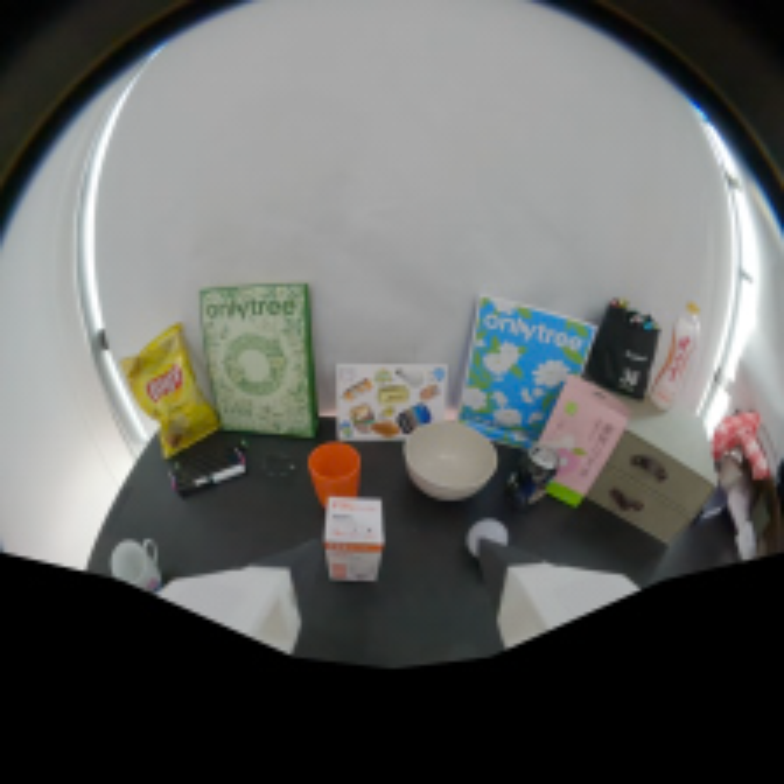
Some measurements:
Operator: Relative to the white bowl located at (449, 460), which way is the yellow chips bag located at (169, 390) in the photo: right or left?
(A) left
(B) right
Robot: A
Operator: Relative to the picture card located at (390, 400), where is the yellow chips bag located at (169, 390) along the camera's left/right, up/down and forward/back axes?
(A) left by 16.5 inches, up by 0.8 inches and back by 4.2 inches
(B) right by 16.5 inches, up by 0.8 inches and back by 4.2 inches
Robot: A
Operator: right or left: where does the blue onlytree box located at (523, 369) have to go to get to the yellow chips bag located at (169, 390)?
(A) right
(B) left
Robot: B
